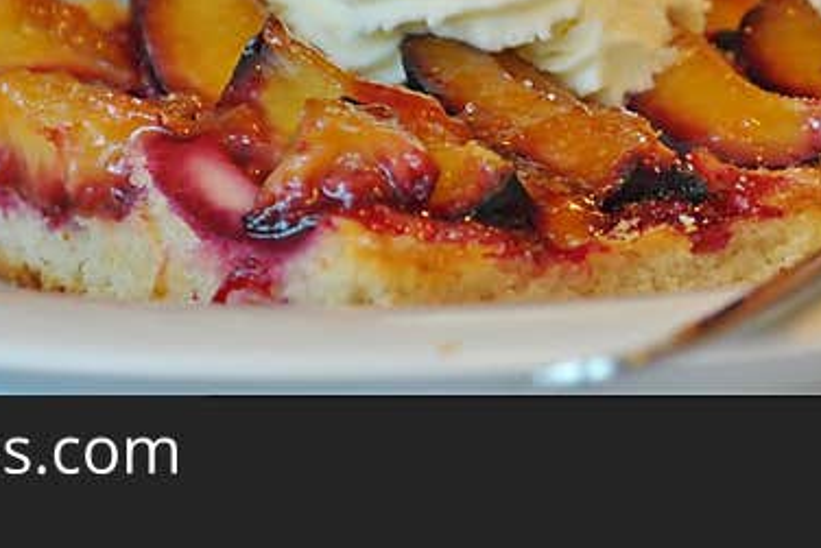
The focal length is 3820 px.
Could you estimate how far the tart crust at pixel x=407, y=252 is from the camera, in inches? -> 14.9
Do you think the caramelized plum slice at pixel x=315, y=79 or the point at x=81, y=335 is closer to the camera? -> point at x=81, y=335
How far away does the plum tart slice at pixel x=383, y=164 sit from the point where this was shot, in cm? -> 38.5
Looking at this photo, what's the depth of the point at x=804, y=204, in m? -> 0.401
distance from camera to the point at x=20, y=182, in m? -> 0.412
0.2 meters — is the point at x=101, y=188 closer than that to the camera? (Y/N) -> N
